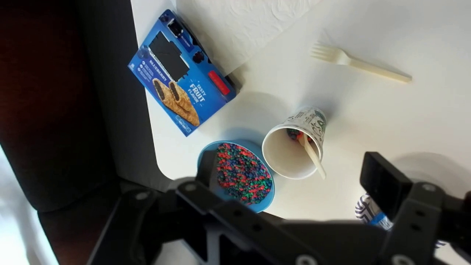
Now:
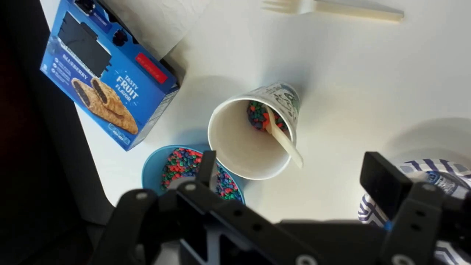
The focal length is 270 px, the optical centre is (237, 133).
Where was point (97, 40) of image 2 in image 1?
[180, 56]
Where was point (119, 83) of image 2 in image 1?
[191, 88]
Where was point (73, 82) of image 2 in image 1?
[154, 81]
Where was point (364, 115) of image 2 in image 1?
[372, 140]
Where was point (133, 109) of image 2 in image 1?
[198, 108]
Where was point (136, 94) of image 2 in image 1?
[203, 98]
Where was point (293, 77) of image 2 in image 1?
[324, 105]
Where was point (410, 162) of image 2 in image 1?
hidden
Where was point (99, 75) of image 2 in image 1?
[176, 80]
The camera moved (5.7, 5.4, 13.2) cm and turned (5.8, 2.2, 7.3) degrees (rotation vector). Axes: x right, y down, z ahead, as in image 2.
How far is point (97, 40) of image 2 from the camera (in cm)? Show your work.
Same point in image 1: (180, 56)
Lens distortion: small
Without the rotation = (180, 56) rotated by (-5.8, -2.2, -7.3) degrees = (163, 93)
Parallax in x = 163 − 97 = 66 px
Pixels from centre = 163 − 237 = -74 px
Depth = (focal length × move right − pixels from centre × move ahead) ÷ parallax = (270 × 5.7 − (-74) × 13.2) ÷ 66 = (1539 − (-976.8)) ÷ 66 = 2515.8 ÷ 66 = 38.1 cm
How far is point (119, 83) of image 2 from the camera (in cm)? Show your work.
Same point in image 1: (191, 88)
Lens distortion: small
Without the rotation = (191, 88) rotated by (-5.8, -2.2, -7.3) degrees = (177, 122)
Parallax in x = 177 − 119 = 58 px
Pixels from centre = 177 − 237 = -60 px
Depth = (focal length × move right − pixels from centre × move ahead) ÷ parallax = (270 × 5.7 − (-60) × 13.2) ÷ 58 = (1539 − (-792)) ÷ 58 = 2331 ÷ 58 = 40.2 cm
